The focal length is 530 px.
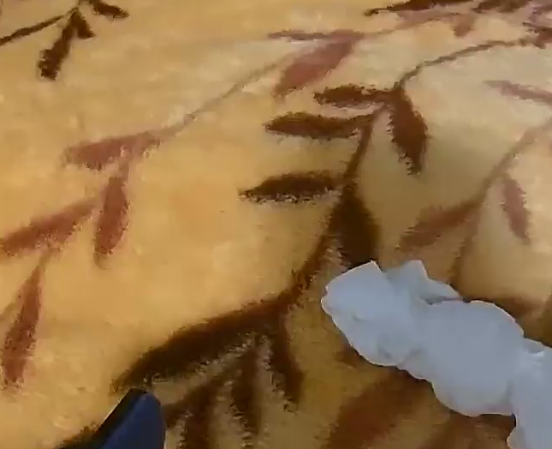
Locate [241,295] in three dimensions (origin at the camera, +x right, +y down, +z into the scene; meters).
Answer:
(-0.012, 0.025, 0.187)

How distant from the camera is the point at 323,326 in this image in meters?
0.18

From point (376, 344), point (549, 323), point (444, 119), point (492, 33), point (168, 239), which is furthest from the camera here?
point (492, 33)

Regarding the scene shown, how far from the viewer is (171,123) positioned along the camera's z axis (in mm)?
242

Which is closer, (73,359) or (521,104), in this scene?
(73,359)

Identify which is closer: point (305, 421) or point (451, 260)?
point (305, 421)

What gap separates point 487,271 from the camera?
7.41 inches

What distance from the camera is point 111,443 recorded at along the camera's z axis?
3.54 inches

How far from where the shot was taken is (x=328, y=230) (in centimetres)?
20.1

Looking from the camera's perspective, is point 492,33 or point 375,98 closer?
point 375,98

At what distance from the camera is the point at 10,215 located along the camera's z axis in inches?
8.62

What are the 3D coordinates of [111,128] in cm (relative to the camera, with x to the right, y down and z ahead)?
(-8.0, -4.6, 24.4)

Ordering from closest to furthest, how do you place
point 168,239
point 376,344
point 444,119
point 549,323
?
point 376,344, point 549,323, point 168,239, point 444,119

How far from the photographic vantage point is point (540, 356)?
0.435 ft

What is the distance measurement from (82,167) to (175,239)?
0.212 feet

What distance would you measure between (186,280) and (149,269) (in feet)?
0.05

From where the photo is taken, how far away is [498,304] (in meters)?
0.18

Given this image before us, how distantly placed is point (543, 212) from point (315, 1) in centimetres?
20.1

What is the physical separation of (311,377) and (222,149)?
10.8cm

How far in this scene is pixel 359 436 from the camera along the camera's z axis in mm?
153

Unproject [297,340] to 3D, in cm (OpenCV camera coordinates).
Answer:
(0.7, 3.9, 17.6)

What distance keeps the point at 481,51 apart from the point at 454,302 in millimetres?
182

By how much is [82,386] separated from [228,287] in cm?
6.4
